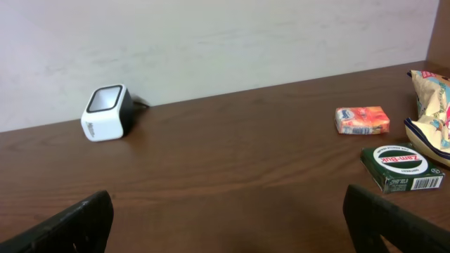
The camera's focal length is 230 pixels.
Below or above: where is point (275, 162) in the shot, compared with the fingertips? above
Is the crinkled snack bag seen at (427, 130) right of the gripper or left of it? right
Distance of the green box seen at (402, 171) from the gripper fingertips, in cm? about 29.2cm
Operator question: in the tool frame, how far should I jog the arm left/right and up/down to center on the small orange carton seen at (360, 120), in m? right: 0.232m and down: 0.081m
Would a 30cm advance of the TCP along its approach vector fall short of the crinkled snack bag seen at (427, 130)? nope
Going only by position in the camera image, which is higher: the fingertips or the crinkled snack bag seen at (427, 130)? the crinkled snack bag seen at (427, 130)
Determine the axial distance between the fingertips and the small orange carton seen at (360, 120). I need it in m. about 0.285m
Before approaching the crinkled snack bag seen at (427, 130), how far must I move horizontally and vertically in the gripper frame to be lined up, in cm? right: 26.3cm and down: 5.6cm
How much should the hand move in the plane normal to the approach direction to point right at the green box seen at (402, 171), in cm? right: 22.3cm and down: 9.7cm
